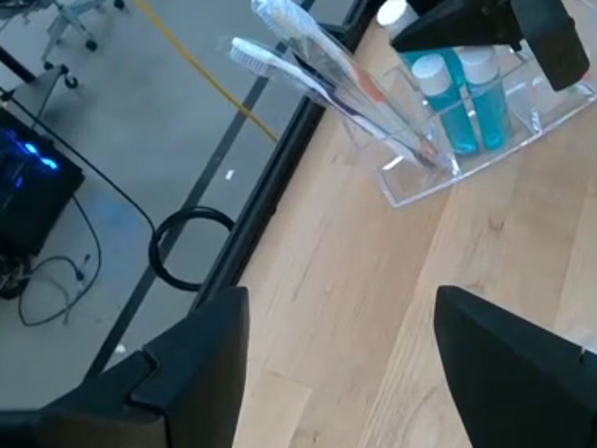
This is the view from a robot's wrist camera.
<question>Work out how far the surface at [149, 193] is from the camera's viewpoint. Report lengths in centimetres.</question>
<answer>Approximately 211.5 centimetres</answer>
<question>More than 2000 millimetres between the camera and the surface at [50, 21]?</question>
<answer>Yes</answer>
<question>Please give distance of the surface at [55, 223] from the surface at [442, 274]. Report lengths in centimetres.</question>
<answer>Approximately 232.2 centimetres</answer>
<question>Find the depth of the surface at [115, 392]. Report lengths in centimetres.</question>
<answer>Approximately 6.3 centimetres</answer>
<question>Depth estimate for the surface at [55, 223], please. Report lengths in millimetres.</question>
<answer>Approximately 2337 millimetres</answer>
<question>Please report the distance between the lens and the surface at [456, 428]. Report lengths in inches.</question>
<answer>Approximately 12.3 inches</answer>
